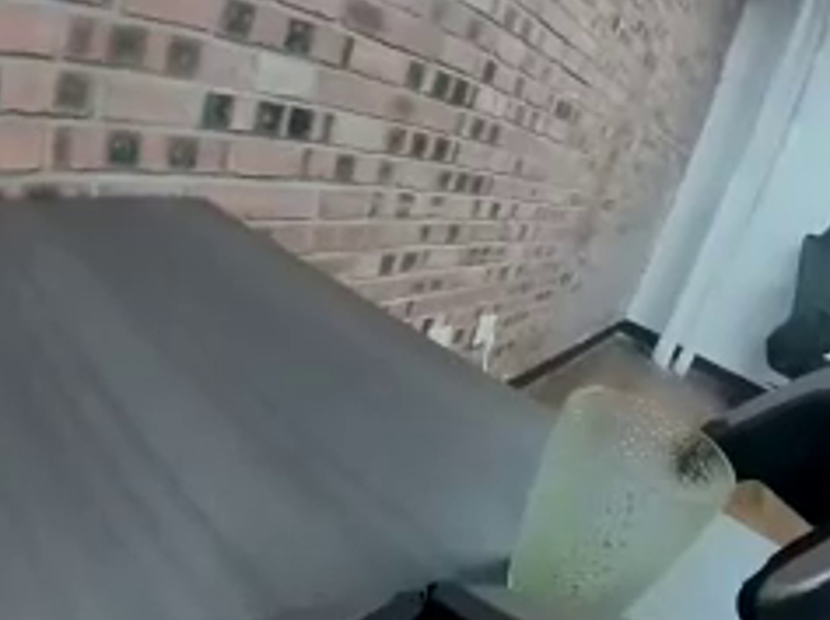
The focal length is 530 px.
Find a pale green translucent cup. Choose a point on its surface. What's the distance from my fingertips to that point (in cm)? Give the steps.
Where the fingertips would meet: at (473, 560), depth ≈ 11.0 cm
Pale green translucent cup: at (628, 488), depth ≈ 16.6 cm
Forward = object depth − fingertip depth = 16.6 − 11.0 = 5.6 cm
Right of the fingertips ≈ 5.6 cm
Down from the fingertips ≈ 0.3 cm
Straight-line distance = √(forward² + right² + down²) = √(5.6² + 5.6² + 0.3²) = 7.9 cm
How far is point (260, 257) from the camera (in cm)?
53.3
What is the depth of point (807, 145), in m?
2.396
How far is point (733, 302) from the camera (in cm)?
276.0
